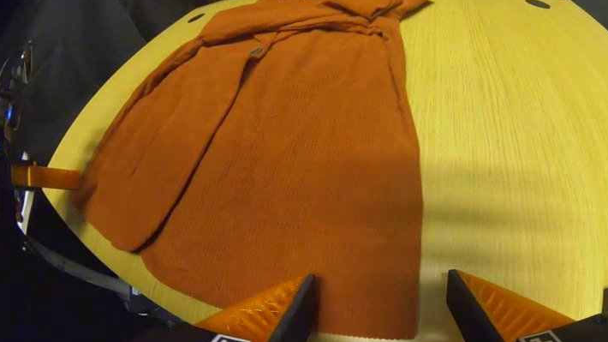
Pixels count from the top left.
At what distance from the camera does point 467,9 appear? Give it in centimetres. About 28.9 cm.
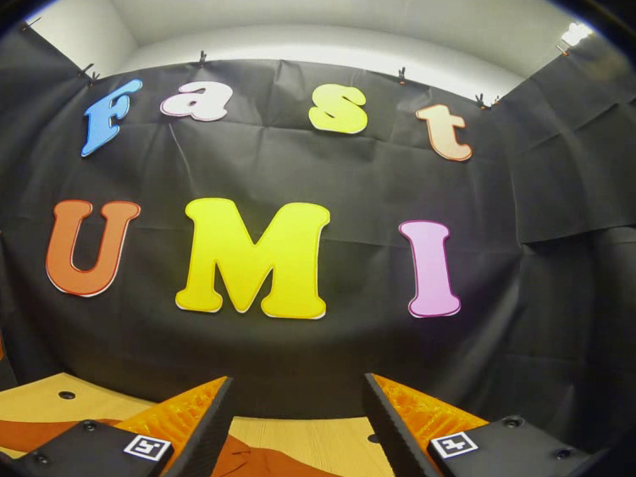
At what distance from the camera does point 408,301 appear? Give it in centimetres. About 66.2 cm.
